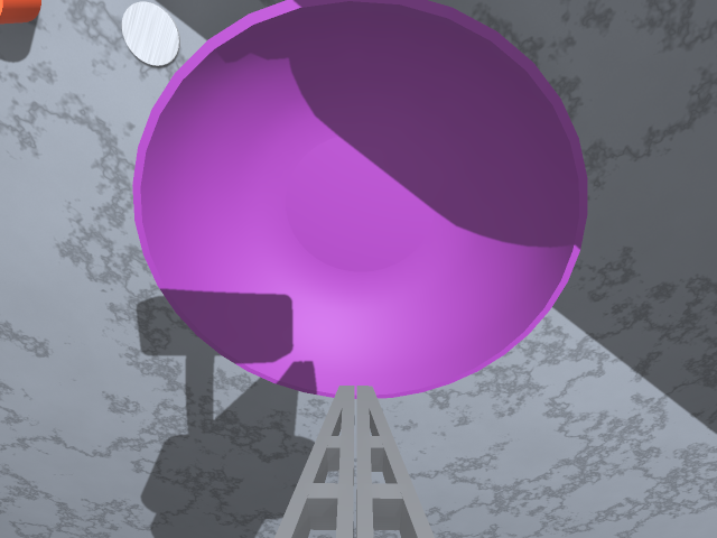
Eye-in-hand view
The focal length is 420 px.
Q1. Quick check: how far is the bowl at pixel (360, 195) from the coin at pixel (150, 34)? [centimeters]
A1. As the crow flies, the bowl at pixel (360, 195) to the coin at pixel (150, 34) is 11.0 cm.

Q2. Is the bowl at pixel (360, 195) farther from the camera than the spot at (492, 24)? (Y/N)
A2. Y.

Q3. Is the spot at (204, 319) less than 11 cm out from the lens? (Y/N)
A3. N.

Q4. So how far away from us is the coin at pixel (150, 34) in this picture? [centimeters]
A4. The coin at pixel (150, 34) lies at roughly 16.9 cm from the camera.

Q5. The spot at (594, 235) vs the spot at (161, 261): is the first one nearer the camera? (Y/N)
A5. N.

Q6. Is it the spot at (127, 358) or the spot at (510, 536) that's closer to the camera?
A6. Comparing the spot at (127, 358) and the spot at (510, 536), the smaller distance from the camera belongs to the spot at (127, 358).

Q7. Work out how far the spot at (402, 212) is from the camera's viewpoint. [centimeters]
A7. The spot at (402, 212) is at a depth of 20.7 cm.

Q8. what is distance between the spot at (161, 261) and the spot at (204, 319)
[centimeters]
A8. Taking depth into account, the spot at (161, 261) and the spot at (204, 319) are 3.6 cm apart.

